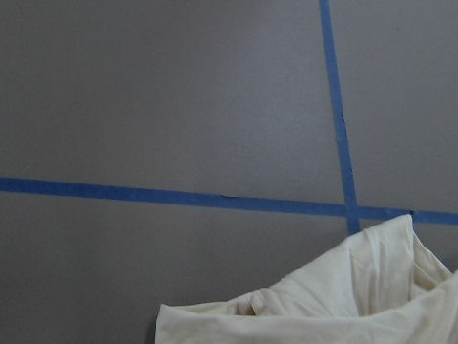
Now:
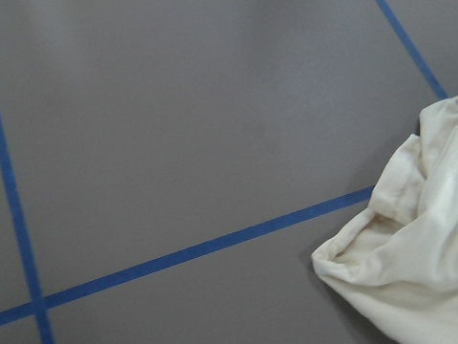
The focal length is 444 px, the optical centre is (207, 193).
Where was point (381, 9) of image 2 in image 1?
[317, 29]
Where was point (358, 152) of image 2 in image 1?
[213, 157]
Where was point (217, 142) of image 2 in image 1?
[63, 82]
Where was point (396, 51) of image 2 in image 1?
[311, 75]
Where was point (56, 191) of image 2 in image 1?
out of view
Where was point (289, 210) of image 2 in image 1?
[102, 185]
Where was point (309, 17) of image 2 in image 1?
[237, 5]
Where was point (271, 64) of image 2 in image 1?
[170, 31]
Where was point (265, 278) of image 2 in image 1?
[31, 246]
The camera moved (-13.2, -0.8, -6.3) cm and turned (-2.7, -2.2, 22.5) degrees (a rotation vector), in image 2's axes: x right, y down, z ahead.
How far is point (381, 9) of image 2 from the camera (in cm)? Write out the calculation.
Same point in image 1: (317, 29)
Lens distortion: small
With the camera's turn undone = (317, 29) rotated by (2.7, 2.2, -22.5) degrees = (260, -30)
Parallax in x = 260 - 381 = -121 px
Pixels from centre = 260 - 207 = 53 px
Depth = (focal length · move right - pixels from centre · move ahead) / parallax = (444 · (-13.2) - 53 · (-6.3)) / (-121) = (-5860.8 - (-333.9)) / (-121) = -5526.9 / (-121) = 45.7 cm
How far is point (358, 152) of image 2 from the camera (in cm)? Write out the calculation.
Same point in image 1: (213, 157)
Lens distortion: small
With the camera's turn undone = (213, 157) rotated by (2.7, 2.2, -22.5) degrees = (211, 133)
Parallax in x = 211 - 358 = -147 px
Pixels from centre = 211 - 207 = 4 px
Depth = (focal length · move right - pixels from centre · move ahead) / parallax = (444 · (-13.2) - 4 · (-6.3)) / (-147) = (-5860.8 - (-25.2)) / (-147) = -5835.6 / (-147) = 39.7 cm
